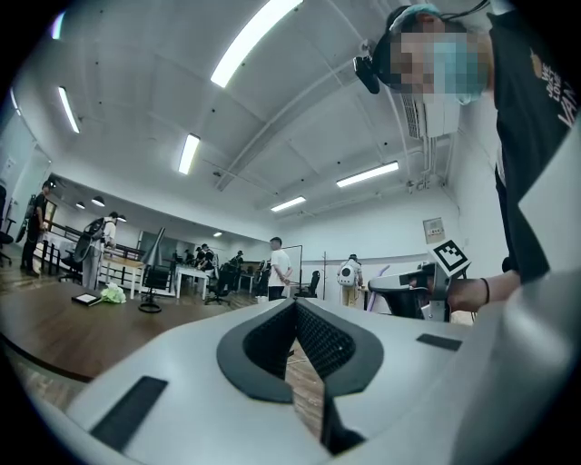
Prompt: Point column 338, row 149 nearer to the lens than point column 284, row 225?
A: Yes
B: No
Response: A

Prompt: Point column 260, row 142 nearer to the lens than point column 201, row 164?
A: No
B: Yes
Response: B

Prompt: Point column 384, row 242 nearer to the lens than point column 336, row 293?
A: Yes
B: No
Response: A

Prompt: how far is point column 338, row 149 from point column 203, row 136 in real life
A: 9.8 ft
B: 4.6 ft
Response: A

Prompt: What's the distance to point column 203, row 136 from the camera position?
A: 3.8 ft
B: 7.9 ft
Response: B

